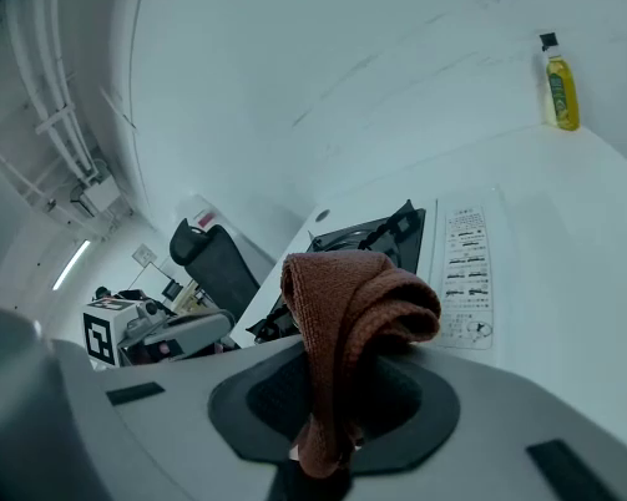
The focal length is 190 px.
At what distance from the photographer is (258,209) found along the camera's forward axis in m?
1.106

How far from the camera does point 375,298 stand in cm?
8.4

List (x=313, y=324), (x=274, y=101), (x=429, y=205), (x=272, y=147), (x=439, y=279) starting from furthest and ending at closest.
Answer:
(x=272, y=147) → (x=274, y=101) → (x=429, y=205) → (x=439, y=279) → (x=313, y=324)

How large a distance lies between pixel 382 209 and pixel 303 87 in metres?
0.433

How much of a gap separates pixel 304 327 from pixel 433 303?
69 mm

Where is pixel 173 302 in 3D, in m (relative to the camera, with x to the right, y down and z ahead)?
(-2.270, 0.838, 2.708)

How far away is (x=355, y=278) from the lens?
9.3cm

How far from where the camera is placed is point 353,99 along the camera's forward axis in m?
0.417

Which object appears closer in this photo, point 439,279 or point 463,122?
point 439,279

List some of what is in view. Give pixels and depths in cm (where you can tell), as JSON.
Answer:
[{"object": "yellow bottle", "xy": [560, 85]}, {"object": "brown cloth", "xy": [360, 304], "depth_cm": 8.4}]

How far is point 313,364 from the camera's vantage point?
0.080 meters

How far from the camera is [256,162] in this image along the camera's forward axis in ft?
2.625

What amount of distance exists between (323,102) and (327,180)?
11.08 inches

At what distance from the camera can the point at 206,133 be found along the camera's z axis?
79.7 cm

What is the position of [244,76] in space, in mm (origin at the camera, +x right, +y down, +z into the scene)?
(-253, -581, 487)

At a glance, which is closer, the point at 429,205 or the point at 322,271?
the point at 322,271

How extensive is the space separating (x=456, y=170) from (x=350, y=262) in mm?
428

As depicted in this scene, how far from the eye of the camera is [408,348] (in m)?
0.077
